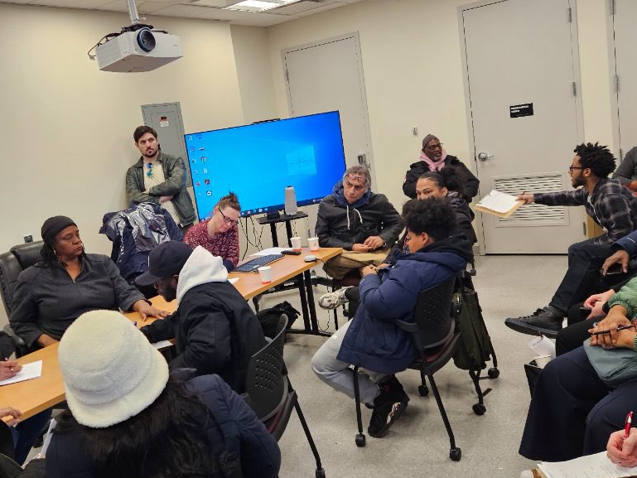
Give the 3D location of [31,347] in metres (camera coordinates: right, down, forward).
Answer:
(-1.50, 0.57, 2.90)

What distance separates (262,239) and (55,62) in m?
3.03

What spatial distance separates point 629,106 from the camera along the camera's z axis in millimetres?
5545

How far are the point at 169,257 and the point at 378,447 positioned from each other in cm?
137

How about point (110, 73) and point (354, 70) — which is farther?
point (354, 70)

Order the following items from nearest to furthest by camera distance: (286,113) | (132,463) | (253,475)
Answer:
(132,463), (253,475), (286,113)

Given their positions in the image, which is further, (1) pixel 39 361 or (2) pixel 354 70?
(2) pixel 354 70

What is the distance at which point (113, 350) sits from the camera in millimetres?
1103

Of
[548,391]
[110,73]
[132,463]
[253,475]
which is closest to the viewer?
[132,463]

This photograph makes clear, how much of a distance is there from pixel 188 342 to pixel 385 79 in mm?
5218

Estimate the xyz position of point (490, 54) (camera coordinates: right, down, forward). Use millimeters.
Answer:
(1756, -1906, 6074)

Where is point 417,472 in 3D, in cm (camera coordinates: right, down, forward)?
(43, 103, 262)

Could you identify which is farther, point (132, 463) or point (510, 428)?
point (510, 428)

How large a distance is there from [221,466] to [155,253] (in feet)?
4.56

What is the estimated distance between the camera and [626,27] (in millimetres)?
5444

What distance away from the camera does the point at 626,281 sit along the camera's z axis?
323 centimetres

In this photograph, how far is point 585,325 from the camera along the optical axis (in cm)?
263

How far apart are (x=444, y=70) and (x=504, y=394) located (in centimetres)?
412

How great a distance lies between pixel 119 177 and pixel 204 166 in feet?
2.86

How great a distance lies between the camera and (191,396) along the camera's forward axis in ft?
4.04

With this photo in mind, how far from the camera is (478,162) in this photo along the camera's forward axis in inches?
251

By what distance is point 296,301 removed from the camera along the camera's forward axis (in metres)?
5.34

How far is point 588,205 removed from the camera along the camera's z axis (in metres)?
3.70
